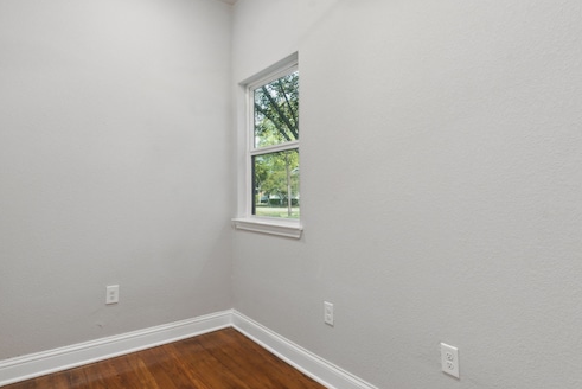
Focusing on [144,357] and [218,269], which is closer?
[144,357]

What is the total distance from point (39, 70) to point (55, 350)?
1.73 metres

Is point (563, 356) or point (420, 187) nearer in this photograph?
point (563, 356)

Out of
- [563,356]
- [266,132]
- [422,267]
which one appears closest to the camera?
[563,356]

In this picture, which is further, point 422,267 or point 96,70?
point 96,70

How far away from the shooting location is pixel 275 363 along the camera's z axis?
7.20 ft

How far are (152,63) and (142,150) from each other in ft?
2.11

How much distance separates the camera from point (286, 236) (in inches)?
89.4

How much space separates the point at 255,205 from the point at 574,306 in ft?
7.18

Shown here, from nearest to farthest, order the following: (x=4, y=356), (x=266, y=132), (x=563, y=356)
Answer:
(x=563, y=356) → (x=4, y=356) → (x=266, y=132)

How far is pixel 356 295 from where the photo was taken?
5.84ft

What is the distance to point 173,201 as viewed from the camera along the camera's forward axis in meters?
2.63

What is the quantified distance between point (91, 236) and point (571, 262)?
253 cm

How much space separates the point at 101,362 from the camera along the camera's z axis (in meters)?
2.26

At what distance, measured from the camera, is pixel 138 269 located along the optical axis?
247 centimetres

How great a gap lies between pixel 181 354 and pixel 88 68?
6.60ft

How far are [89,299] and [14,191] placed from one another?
0.80 meters

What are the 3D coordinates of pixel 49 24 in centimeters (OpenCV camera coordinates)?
(-150, -106, 219)

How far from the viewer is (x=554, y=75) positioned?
1.10 metres

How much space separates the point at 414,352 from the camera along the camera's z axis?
1.51 metres

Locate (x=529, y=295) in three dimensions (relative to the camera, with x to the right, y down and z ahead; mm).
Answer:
(812, 345, 1151)

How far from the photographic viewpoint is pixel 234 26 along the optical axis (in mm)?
2936

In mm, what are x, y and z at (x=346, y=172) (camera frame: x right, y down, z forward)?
(301, -117, 1842)
